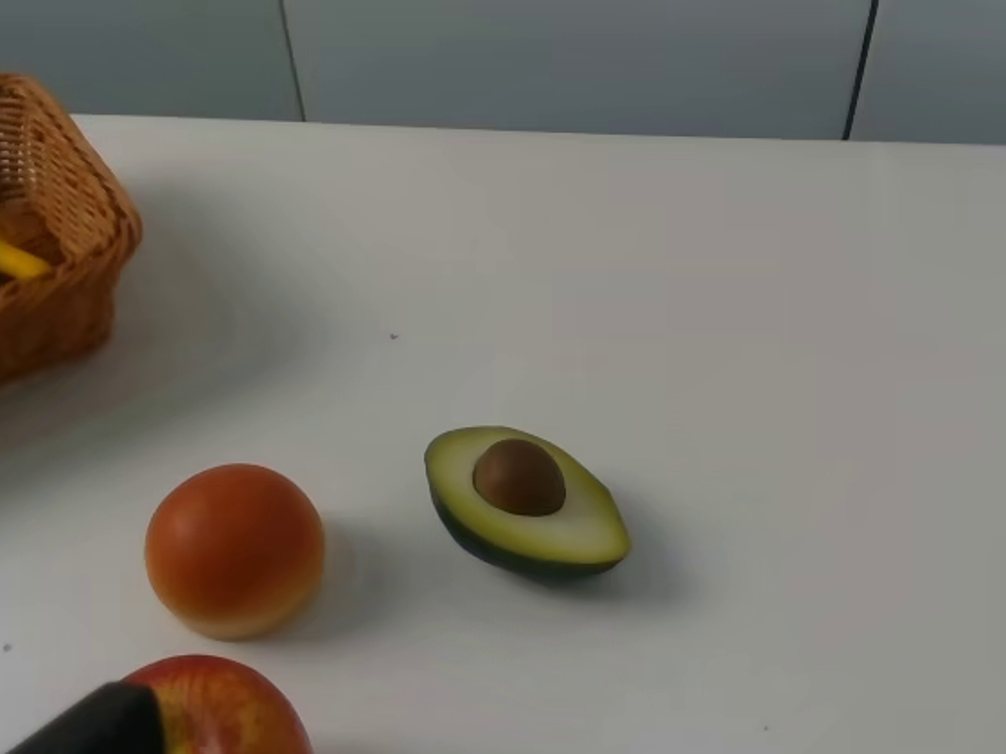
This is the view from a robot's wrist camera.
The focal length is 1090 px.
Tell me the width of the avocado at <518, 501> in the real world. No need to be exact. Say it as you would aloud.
two inches
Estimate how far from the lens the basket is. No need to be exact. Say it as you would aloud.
twenty-three inches
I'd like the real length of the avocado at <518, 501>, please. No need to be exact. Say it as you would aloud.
four inches
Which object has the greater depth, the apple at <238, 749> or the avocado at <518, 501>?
the avocado
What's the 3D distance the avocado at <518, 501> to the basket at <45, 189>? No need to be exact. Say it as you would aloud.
fourteen inches
